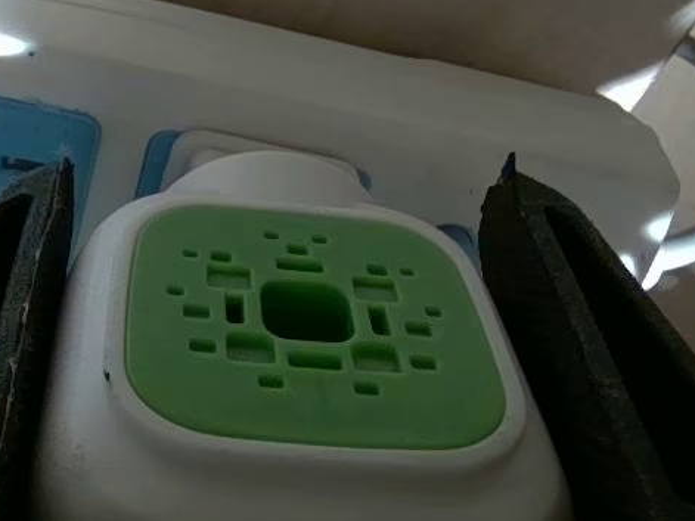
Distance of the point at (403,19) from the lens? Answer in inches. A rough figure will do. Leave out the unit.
7

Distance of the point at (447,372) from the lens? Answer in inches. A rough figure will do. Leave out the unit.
4

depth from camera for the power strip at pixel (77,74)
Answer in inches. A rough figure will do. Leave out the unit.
6

